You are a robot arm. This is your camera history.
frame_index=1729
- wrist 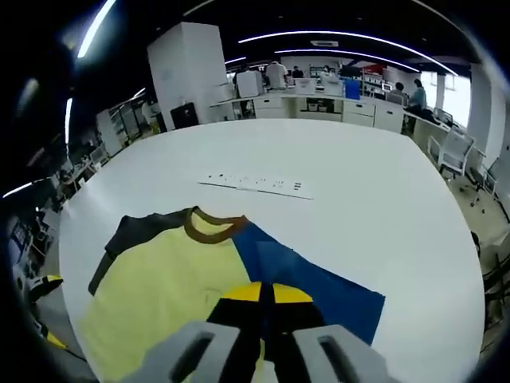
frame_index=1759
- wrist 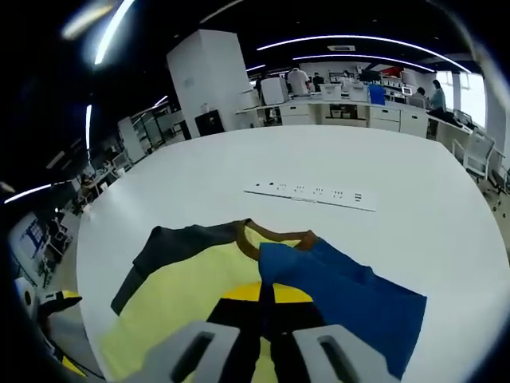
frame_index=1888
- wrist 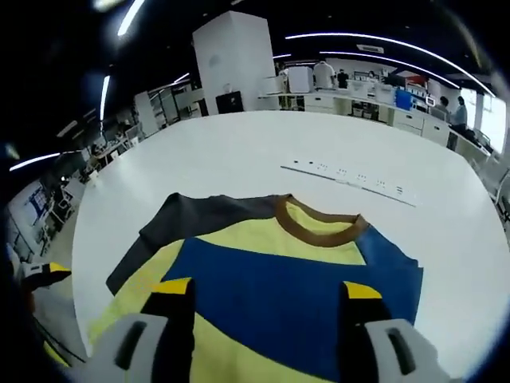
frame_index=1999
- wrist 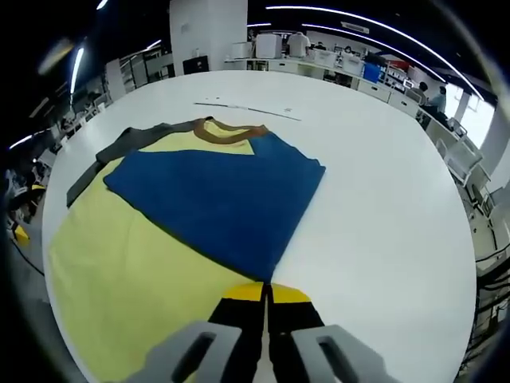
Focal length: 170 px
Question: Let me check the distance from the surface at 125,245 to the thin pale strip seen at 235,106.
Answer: Approx. 341 millimeters

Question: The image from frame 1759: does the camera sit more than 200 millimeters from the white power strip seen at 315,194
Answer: Yes

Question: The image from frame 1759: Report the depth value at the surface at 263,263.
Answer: Approx. 113 millimeters

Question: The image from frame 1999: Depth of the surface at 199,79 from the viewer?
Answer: Approx. 631 millimeters

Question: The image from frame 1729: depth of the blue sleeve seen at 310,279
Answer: Approx. 180 millimeters

